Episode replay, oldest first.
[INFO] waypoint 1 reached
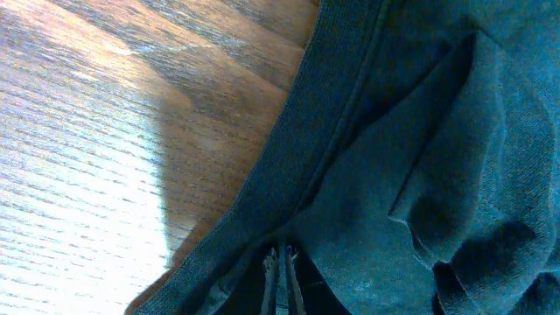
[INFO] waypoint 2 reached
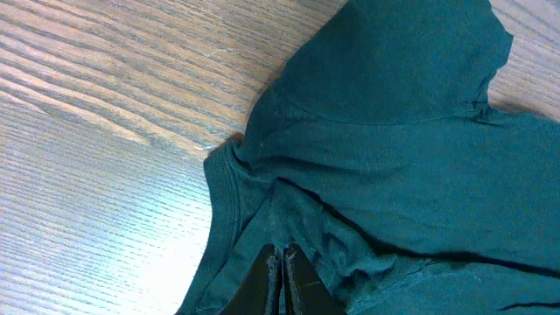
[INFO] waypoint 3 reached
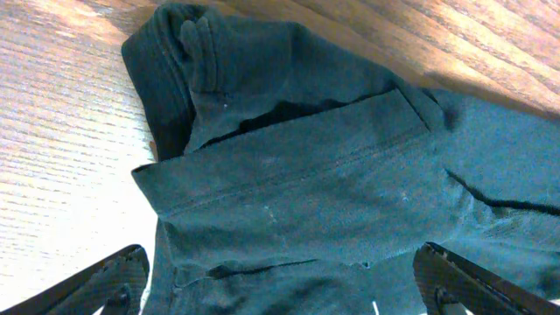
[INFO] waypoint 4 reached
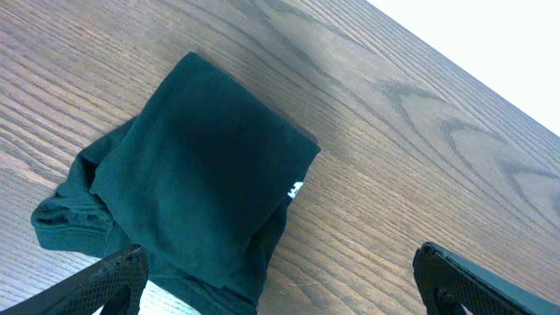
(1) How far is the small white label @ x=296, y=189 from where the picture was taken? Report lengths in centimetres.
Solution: About 26.9 cm
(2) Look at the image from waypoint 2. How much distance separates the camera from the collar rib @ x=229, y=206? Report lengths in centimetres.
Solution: About 22.2 cm
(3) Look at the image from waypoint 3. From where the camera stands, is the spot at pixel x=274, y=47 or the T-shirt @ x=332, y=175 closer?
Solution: The spot at pixel x=274, y=47
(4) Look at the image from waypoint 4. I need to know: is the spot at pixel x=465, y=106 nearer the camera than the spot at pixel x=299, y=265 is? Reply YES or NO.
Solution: NO
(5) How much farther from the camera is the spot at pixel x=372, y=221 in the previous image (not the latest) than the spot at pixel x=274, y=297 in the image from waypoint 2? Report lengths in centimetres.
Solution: 7.9 cm
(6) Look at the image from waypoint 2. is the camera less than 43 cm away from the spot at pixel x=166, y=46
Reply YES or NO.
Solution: YES
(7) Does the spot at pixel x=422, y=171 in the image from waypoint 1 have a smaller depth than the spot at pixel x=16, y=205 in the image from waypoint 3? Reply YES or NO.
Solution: YES
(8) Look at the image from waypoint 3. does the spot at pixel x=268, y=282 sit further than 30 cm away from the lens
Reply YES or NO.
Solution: NO
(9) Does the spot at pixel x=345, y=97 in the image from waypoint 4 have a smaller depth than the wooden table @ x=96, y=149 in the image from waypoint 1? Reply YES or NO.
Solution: NO
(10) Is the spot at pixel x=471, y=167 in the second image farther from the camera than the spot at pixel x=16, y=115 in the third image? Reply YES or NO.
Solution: YES
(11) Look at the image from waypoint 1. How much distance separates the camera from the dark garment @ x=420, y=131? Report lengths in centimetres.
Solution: About 9.7 cm
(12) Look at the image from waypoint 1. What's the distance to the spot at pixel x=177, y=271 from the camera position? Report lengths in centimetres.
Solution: About 9.9 cm
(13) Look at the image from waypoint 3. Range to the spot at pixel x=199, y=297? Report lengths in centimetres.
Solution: About 15.8 cm
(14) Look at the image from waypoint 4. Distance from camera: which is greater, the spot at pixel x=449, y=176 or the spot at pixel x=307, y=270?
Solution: The spot at pixel x=449, y=176
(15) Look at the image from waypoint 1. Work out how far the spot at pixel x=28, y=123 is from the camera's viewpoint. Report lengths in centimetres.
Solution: About 8.3 cm
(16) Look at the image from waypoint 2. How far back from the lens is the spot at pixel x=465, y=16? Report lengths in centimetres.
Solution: About 23.7 cm
